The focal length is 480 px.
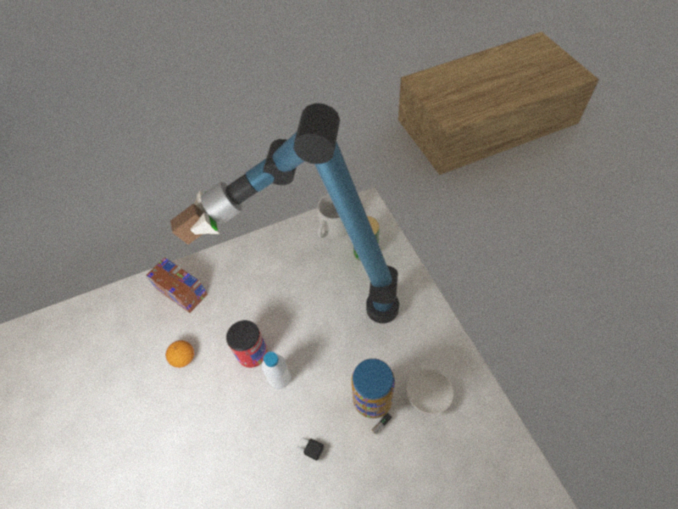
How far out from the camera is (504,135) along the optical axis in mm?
2267

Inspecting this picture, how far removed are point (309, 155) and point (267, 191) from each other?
64.49 inches

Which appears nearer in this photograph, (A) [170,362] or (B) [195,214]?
(B) [195,214]

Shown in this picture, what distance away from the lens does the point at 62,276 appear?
6.905 ft

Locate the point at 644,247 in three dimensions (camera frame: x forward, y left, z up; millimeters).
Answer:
(2026, -1300, 31)

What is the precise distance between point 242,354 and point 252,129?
1.786 metres

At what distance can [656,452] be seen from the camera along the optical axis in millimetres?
1589

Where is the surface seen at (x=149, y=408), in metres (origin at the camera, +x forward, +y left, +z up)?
(1.069, 0.425, -0.345)

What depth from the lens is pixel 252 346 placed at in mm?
1023

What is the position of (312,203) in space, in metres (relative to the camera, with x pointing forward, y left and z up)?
(2.257, 0.126, 0.243)

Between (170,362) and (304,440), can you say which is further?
(170,362)

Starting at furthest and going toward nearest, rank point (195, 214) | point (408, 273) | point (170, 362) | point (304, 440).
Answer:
point (408, 273)
point (170, 362)
point (304, 440)
point (195, 214)

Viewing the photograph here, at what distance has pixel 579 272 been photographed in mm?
1976

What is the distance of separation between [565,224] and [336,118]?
1728mm

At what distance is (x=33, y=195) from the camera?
238.0 centimetres

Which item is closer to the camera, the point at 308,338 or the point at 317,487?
the point at 317,487

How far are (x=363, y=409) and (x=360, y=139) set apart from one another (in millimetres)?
1750

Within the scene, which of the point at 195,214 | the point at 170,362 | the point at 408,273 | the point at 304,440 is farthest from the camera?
the point at 408,273

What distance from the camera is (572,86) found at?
2206 millimetres

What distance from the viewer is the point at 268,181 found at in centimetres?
92.7

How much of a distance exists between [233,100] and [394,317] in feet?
6.563

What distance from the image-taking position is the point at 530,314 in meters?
1.885

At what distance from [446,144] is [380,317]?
1263 millimetres
